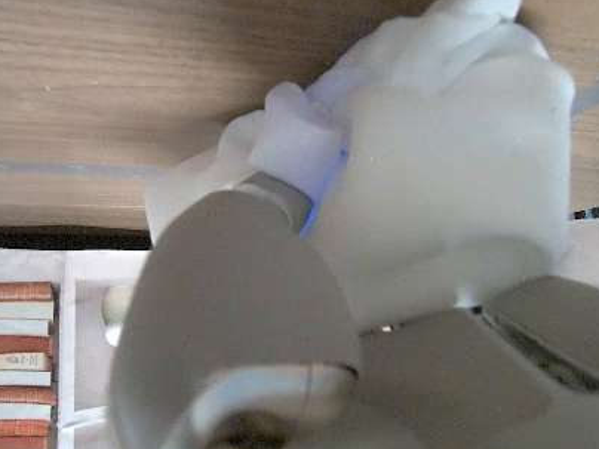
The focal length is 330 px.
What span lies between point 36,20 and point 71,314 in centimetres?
36.4

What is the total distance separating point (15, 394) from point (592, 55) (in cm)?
54.8

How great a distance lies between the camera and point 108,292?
1.287 ft

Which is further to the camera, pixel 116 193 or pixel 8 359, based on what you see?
pixel 8 359

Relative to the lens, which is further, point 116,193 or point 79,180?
point 116,193

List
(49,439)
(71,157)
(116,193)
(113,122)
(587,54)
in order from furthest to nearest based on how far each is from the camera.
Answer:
(49,439)
(116,193)
(71,157)
(113,122)
(587,54)

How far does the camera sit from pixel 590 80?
0.494ft

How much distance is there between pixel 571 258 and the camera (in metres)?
0.551

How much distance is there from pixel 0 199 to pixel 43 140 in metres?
0.166

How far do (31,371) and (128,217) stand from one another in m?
0.207

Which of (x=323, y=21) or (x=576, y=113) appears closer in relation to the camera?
(x=323, y=21)

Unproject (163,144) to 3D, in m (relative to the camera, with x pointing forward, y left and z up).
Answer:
(0.191, 0.080, 0.043)

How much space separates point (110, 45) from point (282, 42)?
0.060 m

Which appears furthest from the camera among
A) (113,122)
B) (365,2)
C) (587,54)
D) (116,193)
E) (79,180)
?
(116,193)

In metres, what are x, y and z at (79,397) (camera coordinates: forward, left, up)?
(0.362, 0.264, -0.191)

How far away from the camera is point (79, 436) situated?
1.175 ft

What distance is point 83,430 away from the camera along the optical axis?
1.182 feet

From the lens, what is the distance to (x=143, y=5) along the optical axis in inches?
4.00

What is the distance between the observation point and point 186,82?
138mm

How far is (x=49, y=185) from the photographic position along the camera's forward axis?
25.2 cm

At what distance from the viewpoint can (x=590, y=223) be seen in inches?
22.02

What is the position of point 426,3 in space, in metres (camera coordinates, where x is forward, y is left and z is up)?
(0.098, -0.035, 0.056)

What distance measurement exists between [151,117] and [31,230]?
1.171ft
